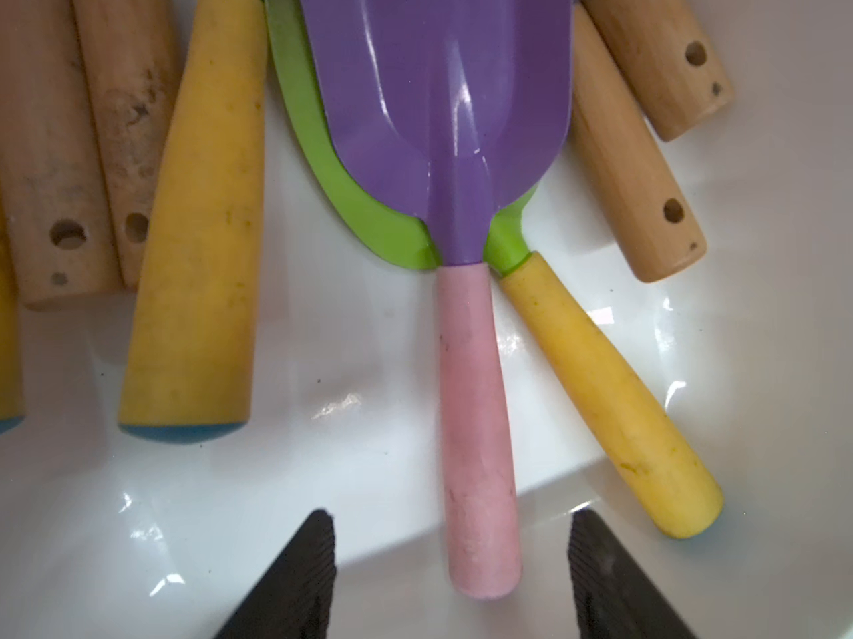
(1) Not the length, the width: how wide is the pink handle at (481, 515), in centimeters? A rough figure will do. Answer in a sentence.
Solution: Width-wise, the pink handle at (481, 515) comes in at 2 centimeters.
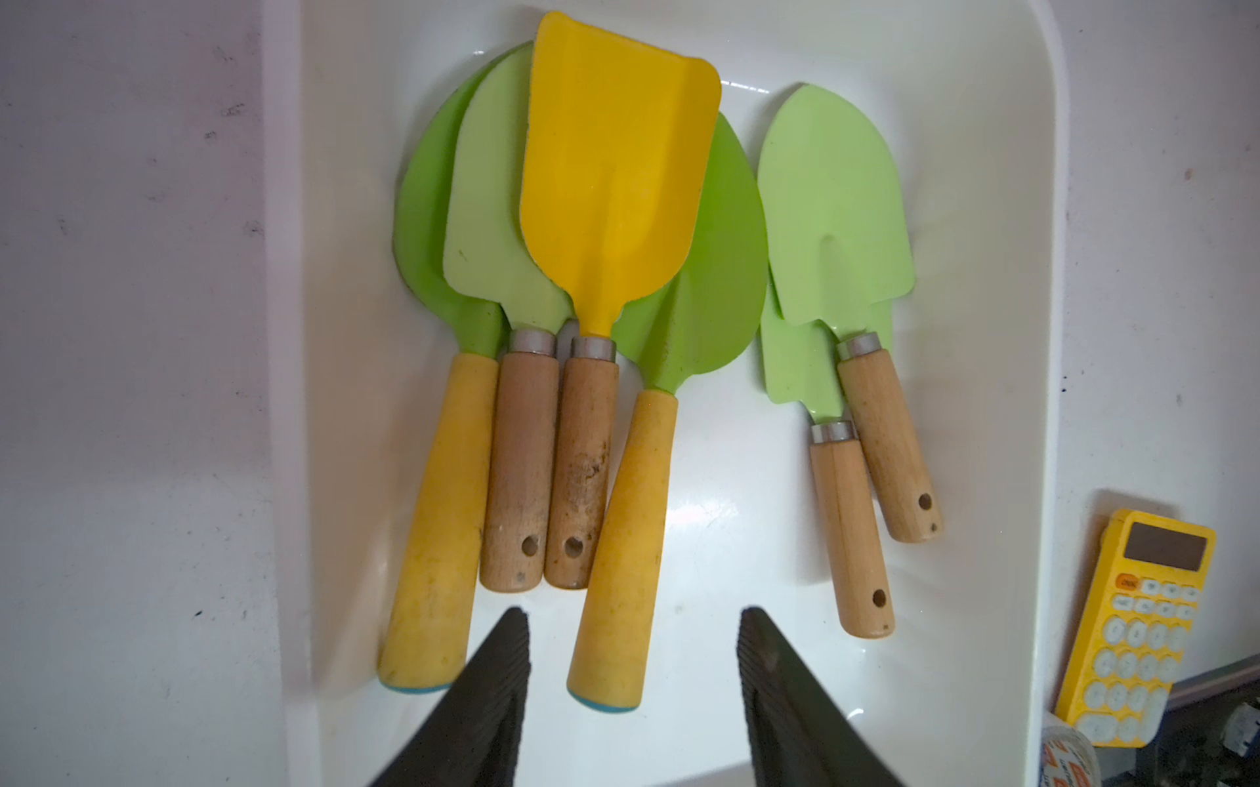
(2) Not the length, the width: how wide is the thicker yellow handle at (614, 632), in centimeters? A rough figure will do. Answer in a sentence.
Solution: Width-wise, the thicker yellow handle at (614, 632) comes in at 2 centimeters.
